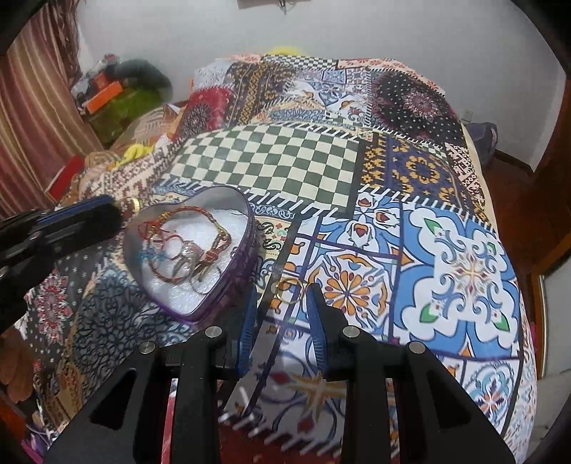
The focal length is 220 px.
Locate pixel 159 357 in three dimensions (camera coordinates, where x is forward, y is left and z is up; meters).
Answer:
(0.061, 0.042, -0.043)

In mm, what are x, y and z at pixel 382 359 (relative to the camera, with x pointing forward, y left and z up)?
(65, -38, -45)

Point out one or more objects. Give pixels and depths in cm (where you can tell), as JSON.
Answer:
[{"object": "thin gold bangle", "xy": [289, 291]}, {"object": "heart-shaped purple tin", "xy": [228, 296], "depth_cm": 12.7}, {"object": "curtain", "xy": [32, 118]}, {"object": "patchwork bedspread", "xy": [410, 250], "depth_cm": 14.4}]

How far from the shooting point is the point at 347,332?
0.078m

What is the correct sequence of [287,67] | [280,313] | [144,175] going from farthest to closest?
[287,67]
[144,175]
[280,313]

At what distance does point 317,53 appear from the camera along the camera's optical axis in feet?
3.056

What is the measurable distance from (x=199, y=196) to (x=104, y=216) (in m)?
0.082

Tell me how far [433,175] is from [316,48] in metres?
1.233

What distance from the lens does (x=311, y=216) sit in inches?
6.94

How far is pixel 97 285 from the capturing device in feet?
0.461

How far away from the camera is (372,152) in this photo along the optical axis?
208 mm

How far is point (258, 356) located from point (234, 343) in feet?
0.179

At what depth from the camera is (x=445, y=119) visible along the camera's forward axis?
35.4cm

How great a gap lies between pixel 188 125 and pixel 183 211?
1.549 feet

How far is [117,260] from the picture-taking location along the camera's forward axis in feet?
0.513

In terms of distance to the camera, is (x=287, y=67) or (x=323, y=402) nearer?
(x=323, y=402)

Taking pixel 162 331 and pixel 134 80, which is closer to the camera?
pixel 162 331

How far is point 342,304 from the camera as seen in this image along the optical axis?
135 millimetres
